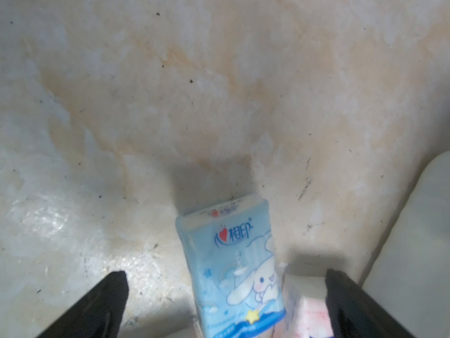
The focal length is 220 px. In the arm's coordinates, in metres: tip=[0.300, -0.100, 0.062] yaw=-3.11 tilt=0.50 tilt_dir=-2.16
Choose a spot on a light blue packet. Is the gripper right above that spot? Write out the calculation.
Light blue packet: at (229, 250)
Where the gripper would land: (222, 263)
Error right in the image ≈ 0.004 m
Error up in the image ≈ 0.005 m
Image right, in the arm's axes = (cos(yaw), sin(yaw)) = (cos(-3.11), sin(-3.11)) = (-1.000, -0.032)
Image up, in the arm's axes = (-sin(yaw), cos(yaw)) = (0.032, -1.000)
Move = error right * image right + error up * image up = 0.004 * (-1.000, -0.032) + 0.005 * (0.032, -1.000) = (-0.004, -0.005) m
Target = tip + move = (0.300, -0.100) + (-0.004, -0.005) = (0.296, -0.105) m
Length of the move = sqrt((-0.004)^2 + (-0.005)^2) = 0.006 m
Lined up (within 0.02 m)? 0.006 < 0.02, so yes
